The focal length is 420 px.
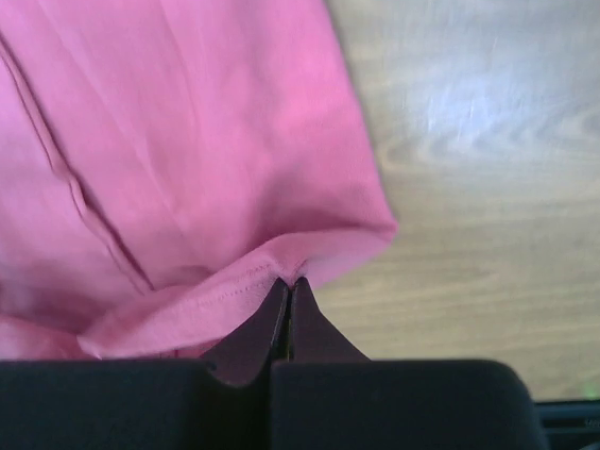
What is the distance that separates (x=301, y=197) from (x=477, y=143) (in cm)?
8.6

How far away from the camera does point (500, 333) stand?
24.6 centimetres

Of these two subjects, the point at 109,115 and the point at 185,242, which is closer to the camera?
the point at 109,115

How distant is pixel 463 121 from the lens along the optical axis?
0.19 m

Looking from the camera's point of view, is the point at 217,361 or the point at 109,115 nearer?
the point at 217,361

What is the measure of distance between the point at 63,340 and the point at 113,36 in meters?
0.17

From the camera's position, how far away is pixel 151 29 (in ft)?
0.57

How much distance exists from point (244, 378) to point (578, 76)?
7.37 inches

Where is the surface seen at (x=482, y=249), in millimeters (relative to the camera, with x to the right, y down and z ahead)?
(97, 13, 219)

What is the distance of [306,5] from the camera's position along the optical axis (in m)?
0.17

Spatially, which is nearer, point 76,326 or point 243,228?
point 243,228

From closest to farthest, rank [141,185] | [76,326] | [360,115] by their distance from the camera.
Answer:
1. [360,115]
2. [141,185]
3. [76,326]

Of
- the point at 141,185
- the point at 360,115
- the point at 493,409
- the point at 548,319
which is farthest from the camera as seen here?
the point at 548,319

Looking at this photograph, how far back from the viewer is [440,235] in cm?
21.7

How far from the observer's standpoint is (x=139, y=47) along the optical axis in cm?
17.9

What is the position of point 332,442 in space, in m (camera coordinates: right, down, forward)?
(0.002, 0.016, 0.030)

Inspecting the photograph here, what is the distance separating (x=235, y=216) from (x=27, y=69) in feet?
0.37

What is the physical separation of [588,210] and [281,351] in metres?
0.19

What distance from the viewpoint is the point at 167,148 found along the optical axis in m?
0.20

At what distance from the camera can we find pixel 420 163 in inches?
7.79

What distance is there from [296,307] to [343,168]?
0.10 meters

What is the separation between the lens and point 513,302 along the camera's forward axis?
0.767ft

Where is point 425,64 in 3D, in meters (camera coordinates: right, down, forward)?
(0.053, -0.068, 0.177)
